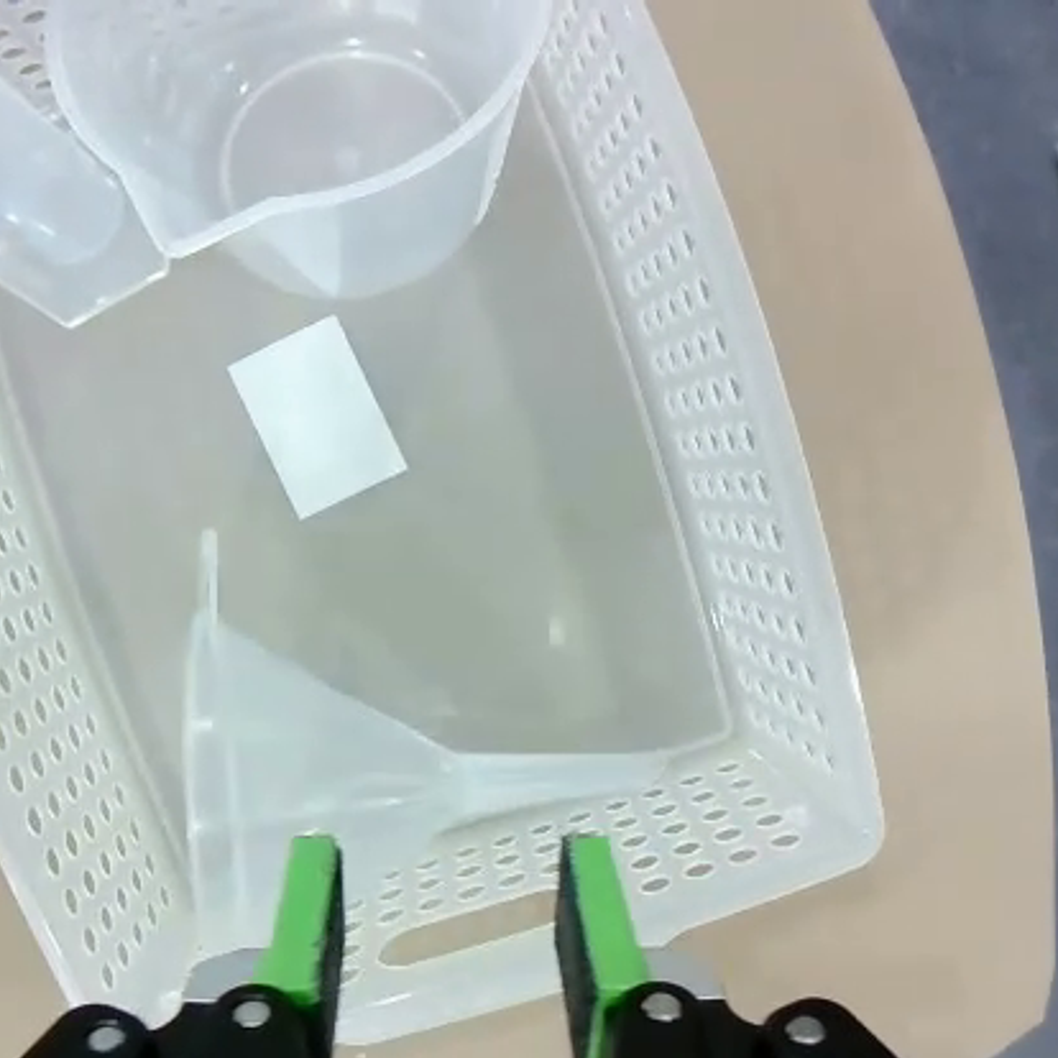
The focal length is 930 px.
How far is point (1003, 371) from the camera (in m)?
1.09
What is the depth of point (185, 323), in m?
0.26
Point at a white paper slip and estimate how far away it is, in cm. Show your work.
Position in the image: (318, 417)
Edges: (281, 341), (354, 494)
Apparent span = sqrt((354 - 281)^2 + (494 - 341)^2) = 170 px
Physical span: about 5.0 cm
Depth = focal length * physical span / apparent span = 930 * 5.0 / 170 = 27.4 cm
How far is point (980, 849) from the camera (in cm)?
29.2
